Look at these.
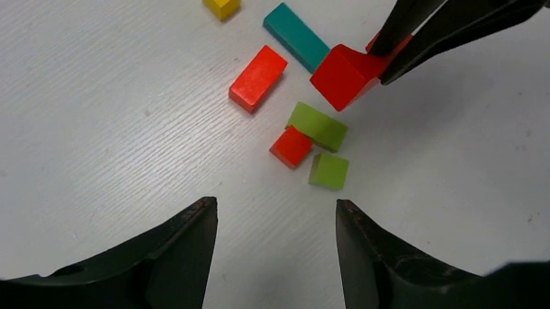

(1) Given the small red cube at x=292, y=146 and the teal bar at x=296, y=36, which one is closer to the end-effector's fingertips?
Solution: small red cube
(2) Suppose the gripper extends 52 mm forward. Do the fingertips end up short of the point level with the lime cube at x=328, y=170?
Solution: Yep.
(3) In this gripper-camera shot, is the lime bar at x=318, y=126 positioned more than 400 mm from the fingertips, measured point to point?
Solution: Nope.
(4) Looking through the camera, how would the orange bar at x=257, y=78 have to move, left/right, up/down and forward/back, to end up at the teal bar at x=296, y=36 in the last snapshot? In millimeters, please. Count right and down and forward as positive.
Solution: +32, -43, +22
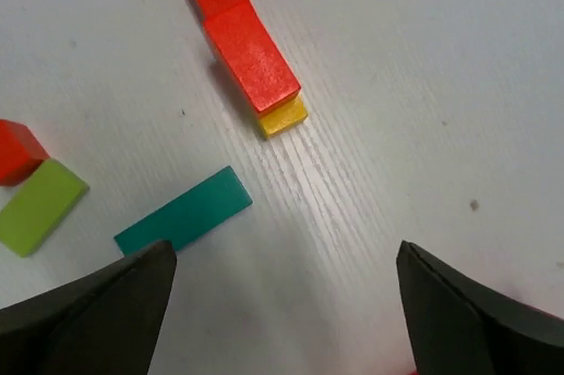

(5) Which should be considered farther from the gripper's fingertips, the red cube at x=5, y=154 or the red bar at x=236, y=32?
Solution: red cube
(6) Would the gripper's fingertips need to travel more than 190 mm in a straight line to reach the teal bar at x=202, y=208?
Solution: Nope.
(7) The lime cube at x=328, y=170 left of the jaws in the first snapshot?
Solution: Nope.
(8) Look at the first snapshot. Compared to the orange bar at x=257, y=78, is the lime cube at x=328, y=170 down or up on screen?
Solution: down
